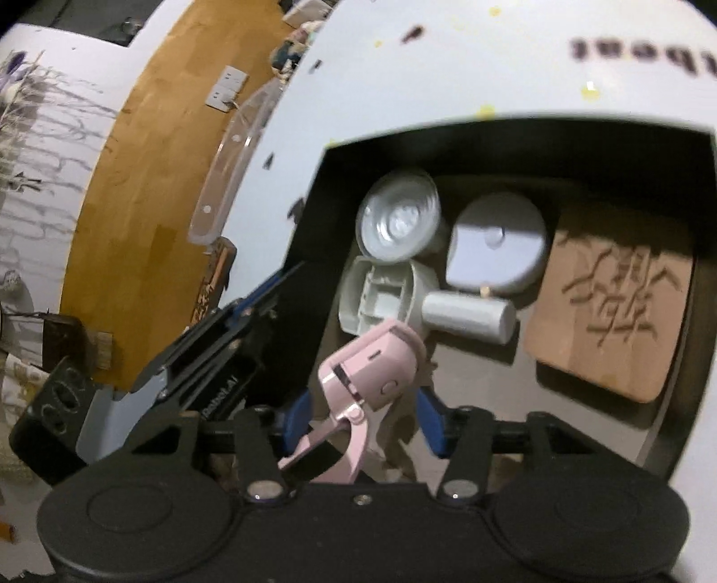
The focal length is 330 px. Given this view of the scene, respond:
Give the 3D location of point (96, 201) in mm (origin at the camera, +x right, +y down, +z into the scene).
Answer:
(-829, -338, 731)

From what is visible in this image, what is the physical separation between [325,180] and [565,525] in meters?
0.20

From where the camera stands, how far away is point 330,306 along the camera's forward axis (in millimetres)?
213

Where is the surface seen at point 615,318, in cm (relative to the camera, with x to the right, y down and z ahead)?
(9.6, 0.3, 10.2)

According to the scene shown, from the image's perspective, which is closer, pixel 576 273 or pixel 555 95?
pixel 576 273

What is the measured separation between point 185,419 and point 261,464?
0.03m

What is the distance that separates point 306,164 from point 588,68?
297 millimetres

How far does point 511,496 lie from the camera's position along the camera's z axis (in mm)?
50

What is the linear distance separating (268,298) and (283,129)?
1.193 feet

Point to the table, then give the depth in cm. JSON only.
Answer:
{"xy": [403, 81], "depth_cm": 25.6}

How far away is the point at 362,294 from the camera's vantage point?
0.695ft

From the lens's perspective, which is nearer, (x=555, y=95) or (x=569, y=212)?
(x=569, y=212)

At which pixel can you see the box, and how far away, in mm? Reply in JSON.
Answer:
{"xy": [309, 251], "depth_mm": 195}

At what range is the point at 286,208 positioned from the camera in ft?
1.16

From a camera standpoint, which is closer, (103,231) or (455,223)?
(455,223)

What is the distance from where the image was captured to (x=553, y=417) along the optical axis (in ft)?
0.26

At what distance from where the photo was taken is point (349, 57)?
34.8cm

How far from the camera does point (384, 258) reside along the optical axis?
7.07 inches

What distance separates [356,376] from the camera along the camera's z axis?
13.4cm
